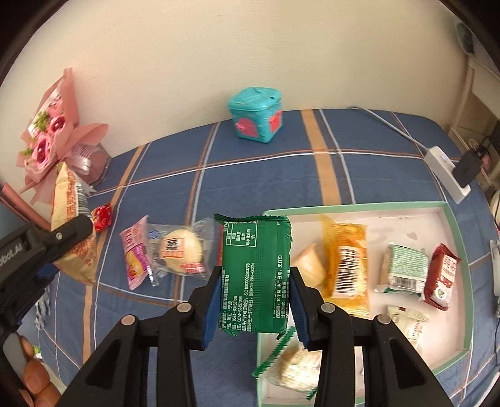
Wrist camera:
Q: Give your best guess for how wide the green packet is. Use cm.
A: Somewhere near 4 cm.
